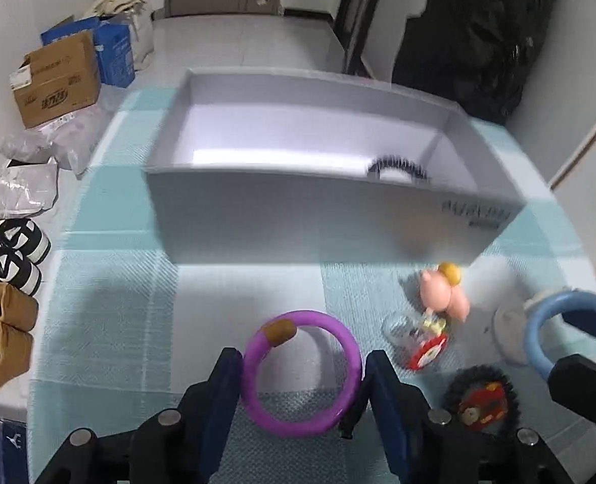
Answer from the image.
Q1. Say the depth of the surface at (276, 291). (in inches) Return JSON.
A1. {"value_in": 5.9}

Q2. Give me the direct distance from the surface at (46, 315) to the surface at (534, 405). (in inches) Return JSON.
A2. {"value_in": 11.0}

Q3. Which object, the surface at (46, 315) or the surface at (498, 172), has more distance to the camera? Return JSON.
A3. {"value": "surface at (498, 172)"}

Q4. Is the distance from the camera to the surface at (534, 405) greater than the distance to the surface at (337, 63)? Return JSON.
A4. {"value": false}

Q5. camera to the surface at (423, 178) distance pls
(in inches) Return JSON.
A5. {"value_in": 8.4}

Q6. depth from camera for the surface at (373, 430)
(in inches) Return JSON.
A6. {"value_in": 4.5}

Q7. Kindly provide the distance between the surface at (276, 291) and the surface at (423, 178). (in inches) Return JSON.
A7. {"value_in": 5.5}

